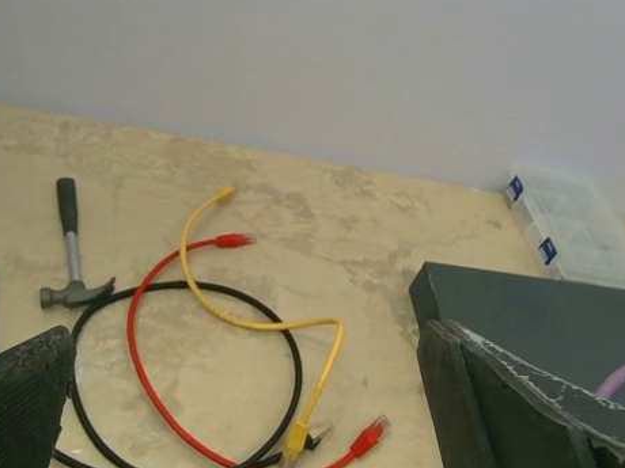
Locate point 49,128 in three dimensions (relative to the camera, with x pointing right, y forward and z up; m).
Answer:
(-0.305, 0.662, 0.123)

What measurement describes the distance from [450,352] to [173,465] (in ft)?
1.199

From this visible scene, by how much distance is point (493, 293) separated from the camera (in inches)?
24.05

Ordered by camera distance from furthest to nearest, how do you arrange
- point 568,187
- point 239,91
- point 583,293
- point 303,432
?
1. point 568,187
2. point 239,91
3. point 583,293
4. point 303,432

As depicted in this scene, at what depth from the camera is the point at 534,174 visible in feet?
2.688

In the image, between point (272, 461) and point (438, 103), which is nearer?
point (272, 461)

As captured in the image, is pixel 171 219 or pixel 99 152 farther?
pixel 99 152

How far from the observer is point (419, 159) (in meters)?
0.790

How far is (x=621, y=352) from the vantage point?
60.5cm

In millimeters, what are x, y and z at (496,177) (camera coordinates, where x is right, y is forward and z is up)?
(256, 825, 79)

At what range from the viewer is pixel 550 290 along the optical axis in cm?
64.1

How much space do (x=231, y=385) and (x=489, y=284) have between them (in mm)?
295

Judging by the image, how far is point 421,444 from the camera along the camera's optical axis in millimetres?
509

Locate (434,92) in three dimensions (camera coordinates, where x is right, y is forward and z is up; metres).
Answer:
(0.148, 0.724, 0.173)

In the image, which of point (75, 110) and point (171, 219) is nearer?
point (171, 219)

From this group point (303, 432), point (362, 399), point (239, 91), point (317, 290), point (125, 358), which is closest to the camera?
point (303, 432)

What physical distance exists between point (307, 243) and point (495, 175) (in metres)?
0.324

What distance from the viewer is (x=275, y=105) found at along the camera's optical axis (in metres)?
0.715

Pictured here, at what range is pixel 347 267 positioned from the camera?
0.640 m

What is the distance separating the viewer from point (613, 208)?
2.901ft

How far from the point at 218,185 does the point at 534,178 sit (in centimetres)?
43.7

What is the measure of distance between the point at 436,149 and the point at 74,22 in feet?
1.538

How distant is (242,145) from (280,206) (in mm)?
116
